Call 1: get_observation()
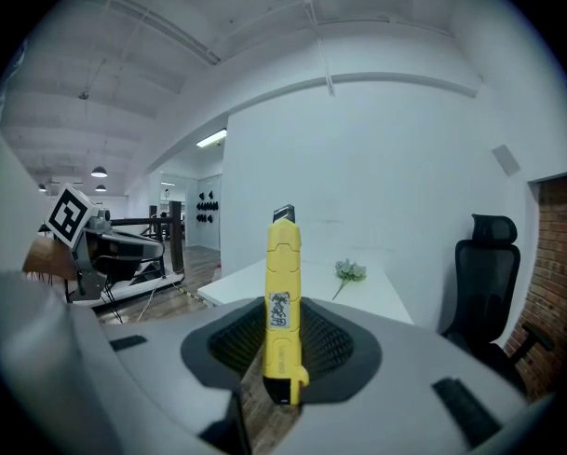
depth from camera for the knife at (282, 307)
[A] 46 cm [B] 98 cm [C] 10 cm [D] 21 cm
[C] 10 cm
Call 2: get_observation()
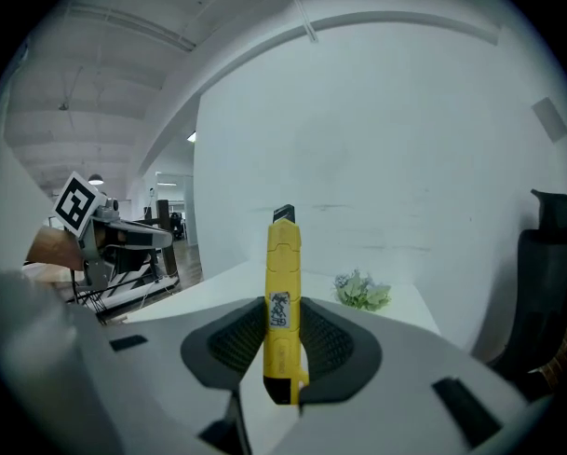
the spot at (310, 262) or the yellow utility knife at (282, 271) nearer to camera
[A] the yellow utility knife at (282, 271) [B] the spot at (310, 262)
[A] the yellow utility knife at (282, 271)
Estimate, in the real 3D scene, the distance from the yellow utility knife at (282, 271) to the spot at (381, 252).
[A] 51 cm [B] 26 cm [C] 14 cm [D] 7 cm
[A] 51 cm
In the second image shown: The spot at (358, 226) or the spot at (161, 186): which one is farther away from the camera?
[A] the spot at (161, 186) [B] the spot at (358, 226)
[A] the spot at (161, 186)
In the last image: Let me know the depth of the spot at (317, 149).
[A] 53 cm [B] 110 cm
[A] 53 cm
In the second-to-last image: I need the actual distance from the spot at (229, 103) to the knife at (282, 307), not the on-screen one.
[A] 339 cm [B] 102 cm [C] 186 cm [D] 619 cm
[C] 186 cm
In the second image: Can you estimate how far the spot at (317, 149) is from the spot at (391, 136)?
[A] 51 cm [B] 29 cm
[B] 29 cm
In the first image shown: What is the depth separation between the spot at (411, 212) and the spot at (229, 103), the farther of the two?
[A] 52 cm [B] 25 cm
[A] 52 cm
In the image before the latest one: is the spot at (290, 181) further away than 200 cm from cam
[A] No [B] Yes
[A] No
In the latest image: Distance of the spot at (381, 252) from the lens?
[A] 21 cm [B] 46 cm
[B] 46 cm
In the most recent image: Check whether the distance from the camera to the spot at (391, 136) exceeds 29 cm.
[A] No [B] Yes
[B] Yes
